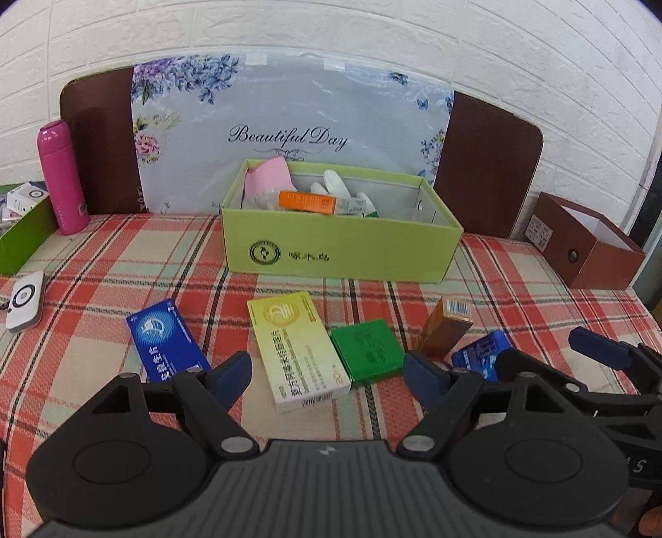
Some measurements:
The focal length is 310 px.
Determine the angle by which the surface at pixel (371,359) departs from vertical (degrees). 90
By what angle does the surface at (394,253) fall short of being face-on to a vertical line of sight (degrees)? 89
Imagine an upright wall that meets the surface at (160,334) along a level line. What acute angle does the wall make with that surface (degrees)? 89
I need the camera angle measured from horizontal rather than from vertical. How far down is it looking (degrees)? 39
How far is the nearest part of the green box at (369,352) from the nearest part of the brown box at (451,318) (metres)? 0.018
